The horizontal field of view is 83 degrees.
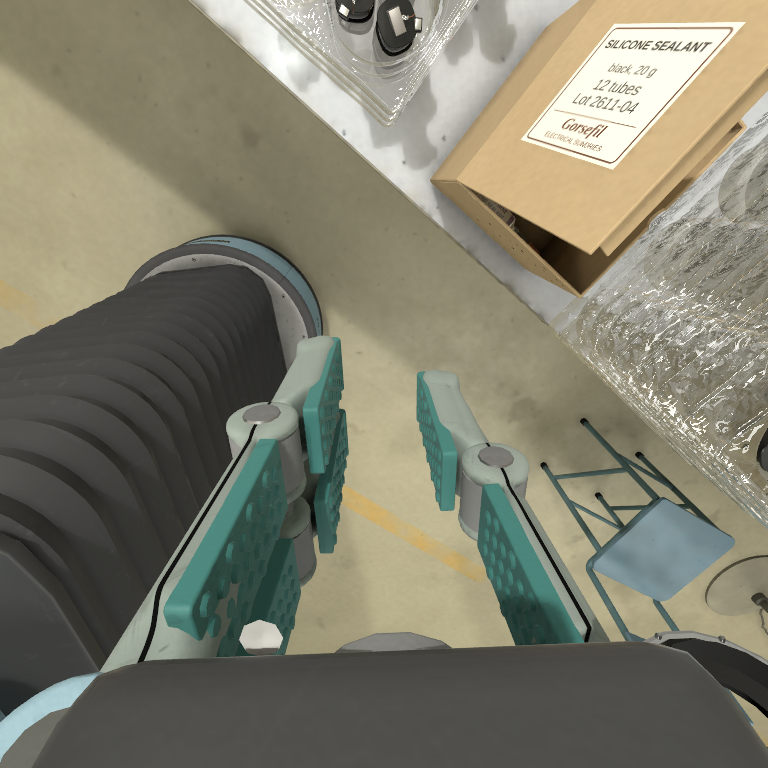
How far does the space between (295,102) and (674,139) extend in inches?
44.16

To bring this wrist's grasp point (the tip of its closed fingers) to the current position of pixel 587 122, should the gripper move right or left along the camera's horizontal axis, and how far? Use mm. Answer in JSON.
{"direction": "right", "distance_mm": 128}

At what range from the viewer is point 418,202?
1.629 ft

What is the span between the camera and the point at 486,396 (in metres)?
1.499

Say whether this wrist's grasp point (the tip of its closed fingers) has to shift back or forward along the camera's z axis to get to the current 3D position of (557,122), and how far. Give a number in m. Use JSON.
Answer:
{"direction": "forward", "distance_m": 0.160}

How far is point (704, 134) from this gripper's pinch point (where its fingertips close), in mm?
226

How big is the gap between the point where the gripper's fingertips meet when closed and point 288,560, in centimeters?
5.1

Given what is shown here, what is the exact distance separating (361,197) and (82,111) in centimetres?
71.9

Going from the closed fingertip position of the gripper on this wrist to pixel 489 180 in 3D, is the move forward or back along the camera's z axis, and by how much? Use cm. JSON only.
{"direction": "forward", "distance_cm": 19.0}

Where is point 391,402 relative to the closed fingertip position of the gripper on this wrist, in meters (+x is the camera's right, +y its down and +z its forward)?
(0.026, 0.051, 1.355)

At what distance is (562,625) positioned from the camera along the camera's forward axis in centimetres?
6.2

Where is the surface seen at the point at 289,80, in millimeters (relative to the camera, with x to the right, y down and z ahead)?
(-96, -307, 440)

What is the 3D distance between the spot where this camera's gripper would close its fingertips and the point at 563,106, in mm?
284

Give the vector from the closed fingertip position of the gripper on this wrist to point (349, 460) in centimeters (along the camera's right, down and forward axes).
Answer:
(-12.4, 26.6, 144.6)

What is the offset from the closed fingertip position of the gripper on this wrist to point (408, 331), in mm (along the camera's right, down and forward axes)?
(79, -179, 1250)

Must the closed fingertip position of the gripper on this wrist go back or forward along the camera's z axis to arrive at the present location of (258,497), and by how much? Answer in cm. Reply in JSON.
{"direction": "back", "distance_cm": 5.8}

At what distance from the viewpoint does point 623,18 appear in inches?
11.16

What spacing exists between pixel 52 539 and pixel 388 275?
3.642ft

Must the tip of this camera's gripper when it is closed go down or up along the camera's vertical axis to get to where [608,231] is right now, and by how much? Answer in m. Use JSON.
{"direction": "up", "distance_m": 0.094}

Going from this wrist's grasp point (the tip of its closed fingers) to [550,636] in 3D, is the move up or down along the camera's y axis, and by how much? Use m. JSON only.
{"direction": "down", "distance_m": 0.024}
